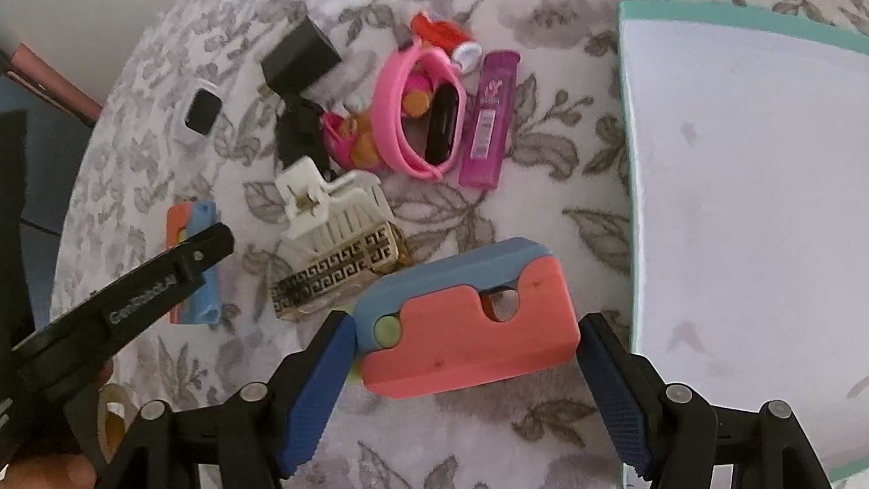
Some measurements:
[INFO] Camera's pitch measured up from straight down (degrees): 24
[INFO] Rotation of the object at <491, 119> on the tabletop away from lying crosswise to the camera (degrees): 77
